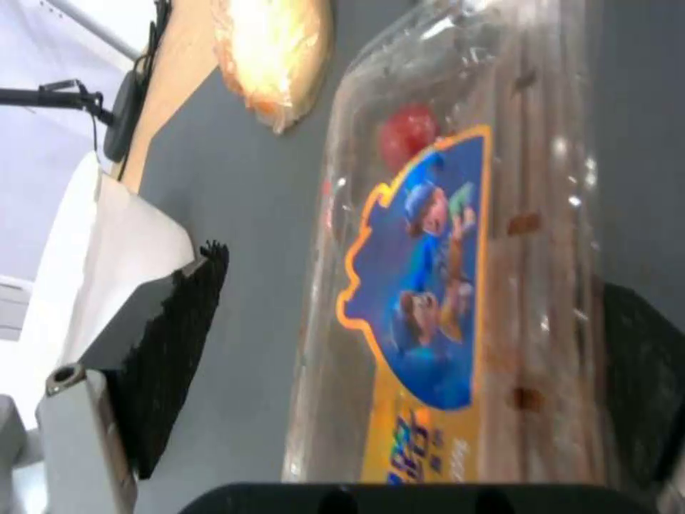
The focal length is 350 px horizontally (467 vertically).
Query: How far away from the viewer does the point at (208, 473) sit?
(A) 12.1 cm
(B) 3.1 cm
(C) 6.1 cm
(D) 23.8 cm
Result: (D)
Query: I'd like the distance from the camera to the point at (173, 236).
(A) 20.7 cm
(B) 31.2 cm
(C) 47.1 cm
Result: (B)
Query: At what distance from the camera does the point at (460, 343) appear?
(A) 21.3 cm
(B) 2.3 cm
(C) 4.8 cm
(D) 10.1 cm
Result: (D)
